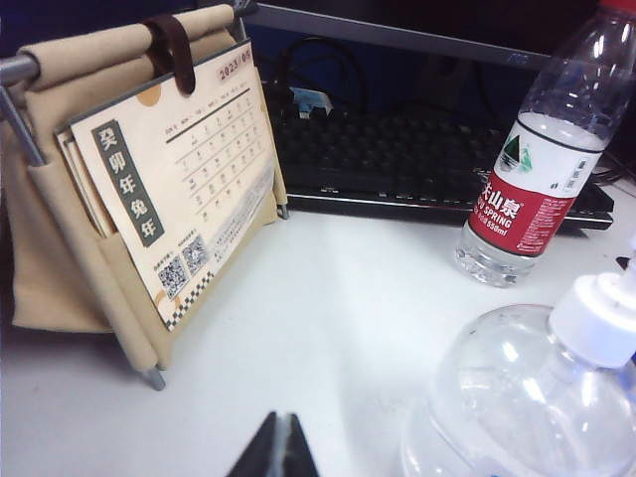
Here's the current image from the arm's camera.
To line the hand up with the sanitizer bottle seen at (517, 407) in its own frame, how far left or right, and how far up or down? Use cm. Move 8.1 cm right and 6.1 cm down.
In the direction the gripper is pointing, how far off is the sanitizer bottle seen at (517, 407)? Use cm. Around 5.6 cm forward.
